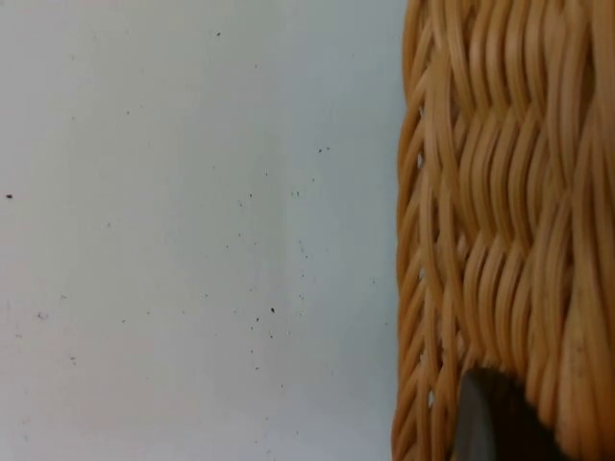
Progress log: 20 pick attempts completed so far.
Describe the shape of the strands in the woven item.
The strands are long, thin and rounded, curving over and under each other.
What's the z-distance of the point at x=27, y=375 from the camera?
Maybe 204 millimetres.
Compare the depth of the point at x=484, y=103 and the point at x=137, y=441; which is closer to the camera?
The point at x=484, y=103 is the nearer one.
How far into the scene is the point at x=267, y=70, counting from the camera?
The depth is 243 millimetres.
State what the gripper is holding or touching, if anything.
Possibly touching the wicker item
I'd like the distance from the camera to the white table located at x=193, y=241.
The camera is 233 millimetres from the white table located at x=193, y=241.
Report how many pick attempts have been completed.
20 pick attempts
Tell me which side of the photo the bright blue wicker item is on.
The wicker item is on the right side, but it is tan-brown rather than bright blue.
